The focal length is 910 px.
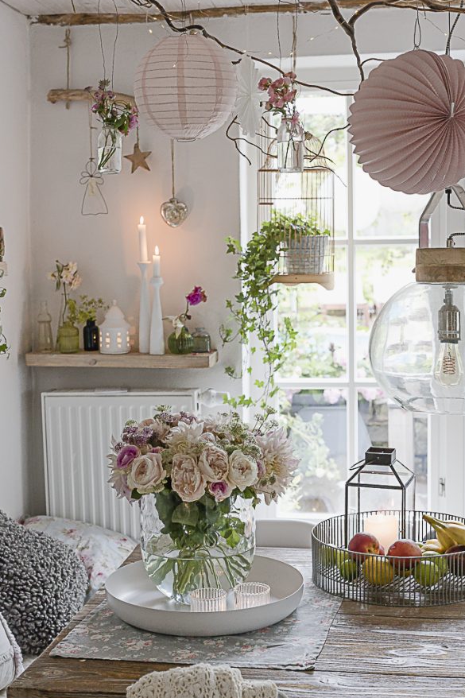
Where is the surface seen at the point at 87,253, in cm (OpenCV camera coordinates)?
(-57, -37, 356)

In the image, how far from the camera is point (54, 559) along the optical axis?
9.48 feet

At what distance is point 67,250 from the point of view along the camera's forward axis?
3562mm

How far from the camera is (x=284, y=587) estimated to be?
2.00m

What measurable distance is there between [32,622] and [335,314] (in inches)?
67.9

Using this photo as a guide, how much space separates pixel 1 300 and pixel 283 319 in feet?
3.68

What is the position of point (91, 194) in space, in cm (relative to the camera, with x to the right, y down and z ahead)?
(-54, -60, 352)

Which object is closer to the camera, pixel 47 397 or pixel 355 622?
pixel 355 622

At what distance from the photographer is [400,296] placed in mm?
1641

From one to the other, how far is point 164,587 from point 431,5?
130 cm

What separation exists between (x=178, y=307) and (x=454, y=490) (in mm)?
1323

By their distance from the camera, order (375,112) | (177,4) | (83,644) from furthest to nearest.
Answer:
(177,4) → (83,644) → (375,112)

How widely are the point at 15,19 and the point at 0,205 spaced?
0.71m

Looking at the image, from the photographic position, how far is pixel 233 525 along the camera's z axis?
1.89 m

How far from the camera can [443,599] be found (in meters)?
1.98

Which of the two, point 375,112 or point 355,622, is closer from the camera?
point 375,112

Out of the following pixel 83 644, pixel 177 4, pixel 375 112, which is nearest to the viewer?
pixel 375 112

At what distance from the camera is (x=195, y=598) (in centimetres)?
187

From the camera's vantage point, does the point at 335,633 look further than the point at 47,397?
No

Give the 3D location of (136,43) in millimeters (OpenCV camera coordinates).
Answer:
(-364, -1156, 3462)

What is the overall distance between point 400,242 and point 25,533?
5.96 ft

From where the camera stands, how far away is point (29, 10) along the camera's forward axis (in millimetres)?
3392

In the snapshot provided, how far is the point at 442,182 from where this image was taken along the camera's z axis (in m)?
1.51
